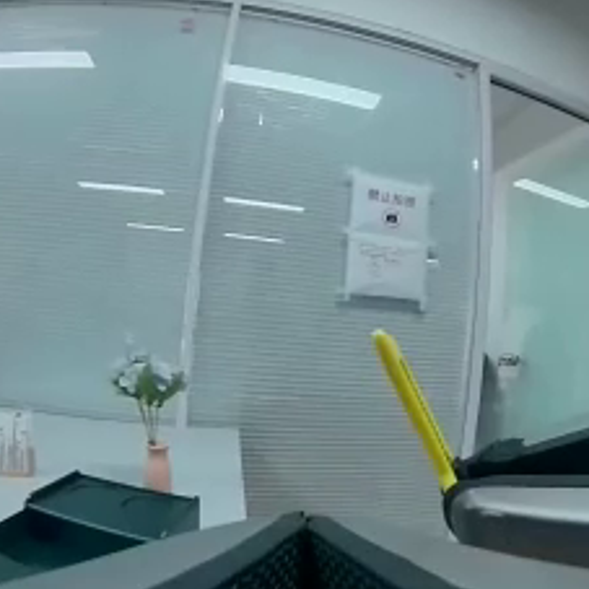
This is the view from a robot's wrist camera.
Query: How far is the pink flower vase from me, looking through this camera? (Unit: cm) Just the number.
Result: 69.5
